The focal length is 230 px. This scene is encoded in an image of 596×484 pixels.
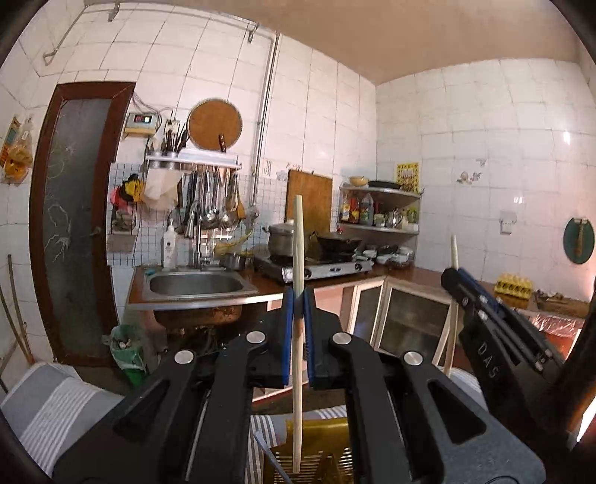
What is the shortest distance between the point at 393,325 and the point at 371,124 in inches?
78.38

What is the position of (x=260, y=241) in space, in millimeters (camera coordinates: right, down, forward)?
(-255, 32, 1556)

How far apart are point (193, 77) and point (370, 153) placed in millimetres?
1795

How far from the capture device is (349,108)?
1.974 m

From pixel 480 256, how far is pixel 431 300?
0.664 metres

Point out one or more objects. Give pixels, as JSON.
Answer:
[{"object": "yellow basket", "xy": [317, 462]}, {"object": "striped cloth", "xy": [52, 410]}]

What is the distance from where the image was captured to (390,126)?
6.831 feet

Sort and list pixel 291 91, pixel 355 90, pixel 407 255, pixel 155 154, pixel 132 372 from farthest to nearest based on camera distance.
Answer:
pixel 355 90 > pixel 407 255 > pixel 291 91 > pixel 155 154 > pixel 132 372

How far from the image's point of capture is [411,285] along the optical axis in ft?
4.457

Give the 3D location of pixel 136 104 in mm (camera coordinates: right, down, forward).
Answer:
(-982, -804, 965)

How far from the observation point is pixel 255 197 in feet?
4.946

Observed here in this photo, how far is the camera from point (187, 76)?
3.666ft

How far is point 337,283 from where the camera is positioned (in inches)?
49.56

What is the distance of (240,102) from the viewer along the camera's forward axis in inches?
53.79

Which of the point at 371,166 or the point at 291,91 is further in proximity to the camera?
the point at 371,166

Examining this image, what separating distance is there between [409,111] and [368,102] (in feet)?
1.574

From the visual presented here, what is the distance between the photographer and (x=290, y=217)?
169.2 cm

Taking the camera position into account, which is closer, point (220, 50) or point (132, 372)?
point (132, 372)
